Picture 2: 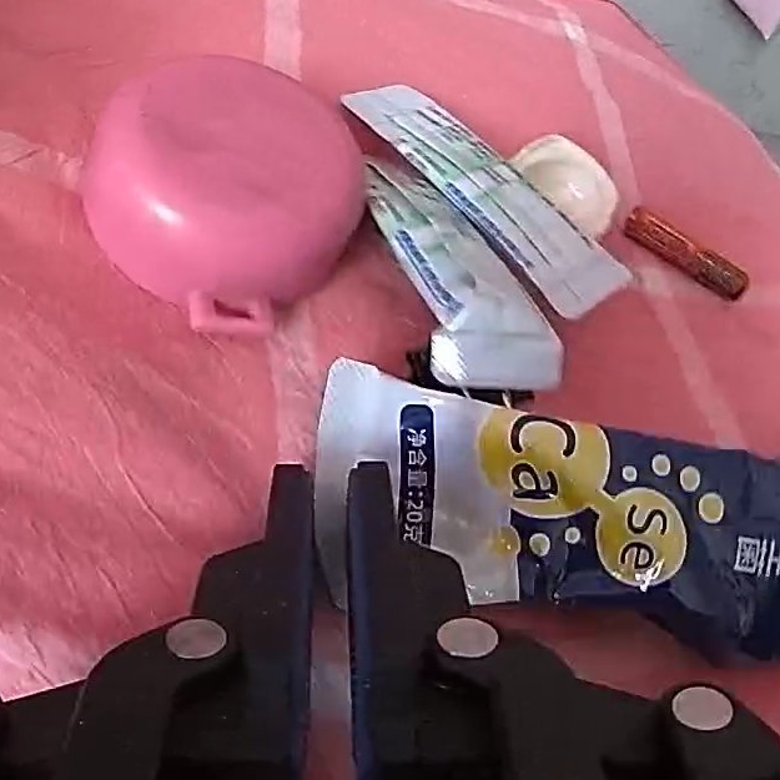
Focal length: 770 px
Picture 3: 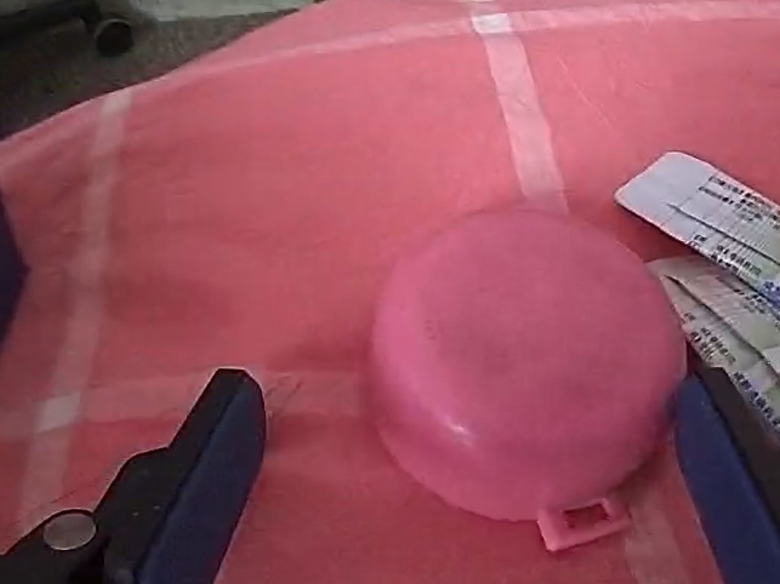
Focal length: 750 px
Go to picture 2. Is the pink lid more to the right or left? Left.
